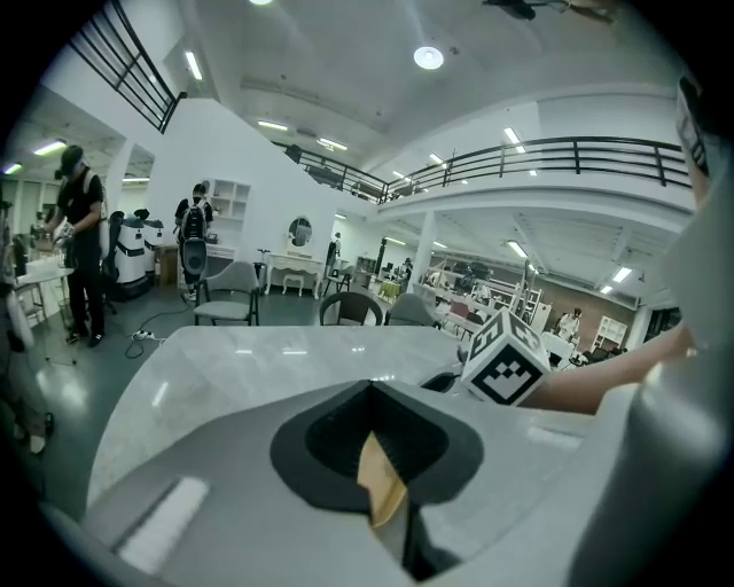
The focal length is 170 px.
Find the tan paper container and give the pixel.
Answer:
(382, 485)

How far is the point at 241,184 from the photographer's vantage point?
2.222 meters

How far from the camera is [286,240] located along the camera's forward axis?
2996 millimetres

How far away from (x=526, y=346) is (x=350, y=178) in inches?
235.32

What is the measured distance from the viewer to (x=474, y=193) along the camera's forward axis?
2402mm

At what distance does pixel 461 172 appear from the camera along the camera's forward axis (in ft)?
9.743

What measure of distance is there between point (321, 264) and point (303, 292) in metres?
0.777

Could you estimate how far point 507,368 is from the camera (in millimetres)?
126

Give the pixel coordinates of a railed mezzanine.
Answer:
(552, 155)

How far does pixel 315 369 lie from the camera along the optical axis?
40.7cm

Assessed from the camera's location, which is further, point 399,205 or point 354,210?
point 354,210

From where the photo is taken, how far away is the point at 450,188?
107.31 inches

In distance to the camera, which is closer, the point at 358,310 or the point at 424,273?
the point at 358,310

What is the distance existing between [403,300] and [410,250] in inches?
194.78

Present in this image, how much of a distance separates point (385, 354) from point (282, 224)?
323.5 cm

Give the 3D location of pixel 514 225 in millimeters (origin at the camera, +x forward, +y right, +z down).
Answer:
(2643, 2819, -1390)

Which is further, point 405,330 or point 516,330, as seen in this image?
point 405,330

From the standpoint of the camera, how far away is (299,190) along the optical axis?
9.418ft

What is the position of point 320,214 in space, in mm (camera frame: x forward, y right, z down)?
(3250, -983, -1659)
